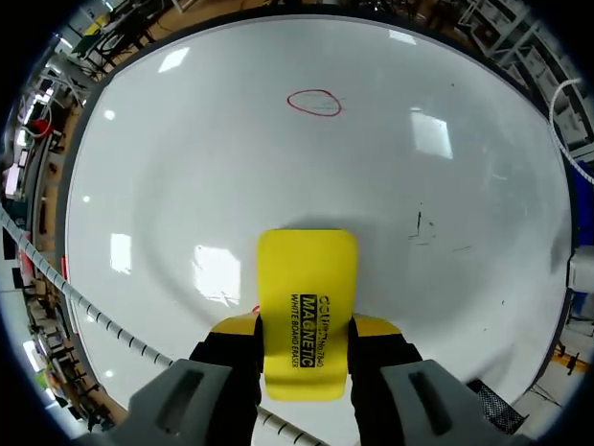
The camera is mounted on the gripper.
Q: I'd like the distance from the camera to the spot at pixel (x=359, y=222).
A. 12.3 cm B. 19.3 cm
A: A. 12.3 cm
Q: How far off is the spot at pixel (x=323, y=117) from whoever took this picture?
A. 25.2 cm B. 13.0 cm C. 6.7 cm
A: B. 13.0 cm
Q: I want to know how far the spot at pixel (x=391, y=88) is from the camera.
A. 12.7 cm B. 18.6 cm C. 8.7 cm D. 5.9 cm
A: A. 12.7 cm
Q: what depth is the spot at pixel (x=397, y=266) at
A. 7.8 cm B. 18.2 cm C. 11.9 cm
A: C. 11.9 cm
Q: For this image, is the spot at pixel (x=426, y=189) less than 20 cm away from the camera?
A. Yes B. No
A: A. Yes
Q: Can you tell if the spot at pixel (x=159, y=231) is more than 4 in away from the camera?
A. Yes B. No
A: A. Yes
